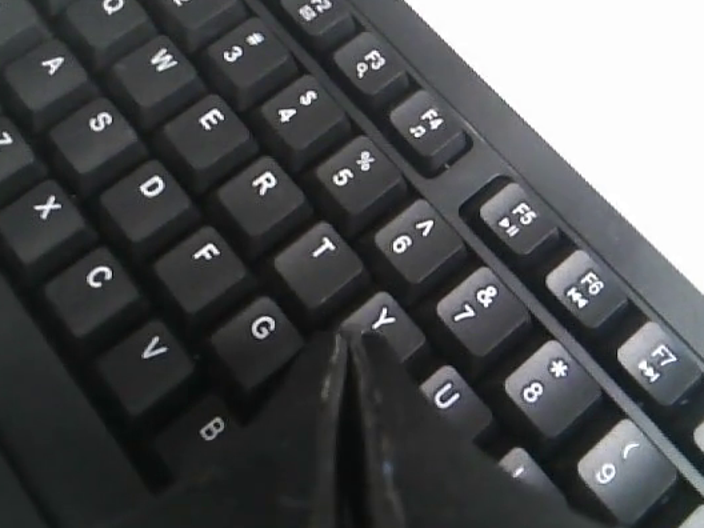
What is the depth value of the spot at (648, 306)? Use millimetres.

136mm

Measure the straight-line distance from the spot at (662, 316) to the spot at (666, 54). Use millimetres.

81mm

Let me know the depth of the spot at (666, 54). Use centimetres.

18cm

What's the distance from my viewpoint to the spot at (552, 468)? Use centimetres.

13cm

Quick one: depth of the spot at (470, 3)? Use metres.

0.18m

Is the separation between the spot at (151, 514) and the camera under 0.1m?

yes

